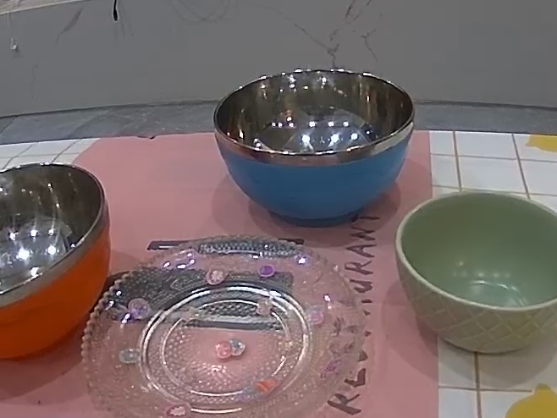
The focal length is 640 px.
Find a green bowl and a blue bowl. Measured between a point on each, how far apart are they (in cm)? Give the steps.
Green bowl: pixel (489, 269), depth ≈ 35.2 cm
Blue bowl: pixel (320, 162), depth ≈ 35.4 cm
Difference in the image plane ≈ 11.3 cm
Depth difference = 35.4 - 35.2 = 0.2 cm
Distance = √(difference in the image plane² + depth difference²) = √(11.3² + 0.2²) = 11.3 cm
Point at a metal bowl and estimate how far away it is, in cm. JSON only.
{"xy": [0, 269], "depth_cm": 34.5}
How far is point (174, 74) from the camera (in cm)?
145.7
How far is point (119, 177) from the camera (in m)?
0.483
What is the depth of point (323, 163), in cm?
35.5
